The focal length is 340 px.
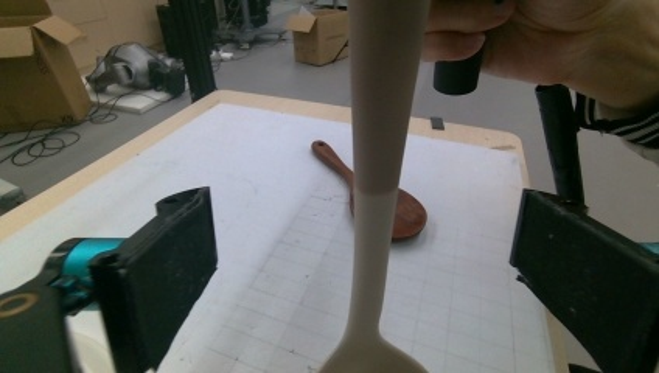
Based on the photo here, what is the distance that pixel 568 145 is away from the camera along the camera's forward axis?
0.22 meters

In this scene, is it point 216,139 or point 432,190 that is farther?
point 216,139

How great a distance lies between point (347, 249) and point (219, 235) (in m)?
0.13

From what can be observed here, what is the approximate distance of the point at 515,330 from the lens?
0.863 feet

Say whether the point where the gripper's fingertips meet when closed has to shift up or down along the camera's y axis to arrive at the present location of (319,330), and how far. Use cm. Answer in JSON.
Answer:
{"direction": "down", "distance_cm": 10.5}

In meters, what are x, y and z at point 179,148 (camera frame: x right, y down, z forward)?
(-0.216, -0.054, 0.483)

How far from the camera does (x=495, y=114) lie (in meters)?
2.05

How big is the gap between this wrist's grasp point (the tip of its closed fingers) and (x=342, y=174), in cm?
30.7

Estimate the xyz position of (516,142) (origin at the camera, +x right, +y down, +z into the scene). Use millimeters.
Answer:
(294, -69, 528)

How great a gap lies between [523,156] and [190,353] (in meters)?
0.47

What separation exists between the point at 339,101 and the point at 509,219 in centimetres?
194.1

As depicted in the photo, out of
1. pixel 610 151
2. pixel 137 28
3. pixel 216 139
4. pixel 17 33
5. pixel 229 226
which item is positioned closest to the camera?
pixel 229 226

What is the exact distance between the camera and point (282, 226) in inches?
14.03

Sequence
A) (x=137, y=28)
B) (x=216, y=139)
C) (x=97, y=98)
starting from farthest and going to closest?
(x=137, y=28) → (x=97, y=98) → (x=216, y=139)

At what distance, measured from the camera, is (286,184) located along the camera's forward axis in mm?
416

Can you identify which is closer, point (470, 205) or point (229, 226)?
point (229, 226)

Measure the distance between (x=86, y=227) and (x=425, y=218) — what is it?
35.3 centimetres

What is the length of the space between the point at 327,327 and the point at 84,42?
297.0 centimetres

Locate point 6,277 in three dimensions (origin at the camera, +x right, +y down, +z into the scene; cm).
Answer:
(-28.9, 8.2, 30.1)

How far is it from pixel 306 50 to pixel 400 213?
8.787ft

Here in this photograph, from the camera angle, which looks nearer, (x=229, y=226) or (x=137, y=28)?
(x=229, y=226)

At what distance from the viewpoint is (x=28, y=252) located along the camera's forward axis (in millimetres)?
324

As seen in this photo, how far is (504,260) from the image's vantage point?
0.32m

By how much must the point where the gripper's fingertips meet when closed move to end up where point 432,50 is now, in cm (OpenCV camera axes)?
(4.2, -7.5, 5.4)

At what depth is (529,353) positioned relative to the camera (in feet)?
0.81

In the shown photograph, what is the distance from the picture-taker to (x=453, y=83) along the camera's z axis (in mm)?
181

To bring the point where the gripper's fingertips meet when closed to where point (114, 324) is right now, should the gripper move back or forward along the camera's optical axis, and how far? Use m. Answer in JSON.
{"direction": "back", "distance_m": 0.054}
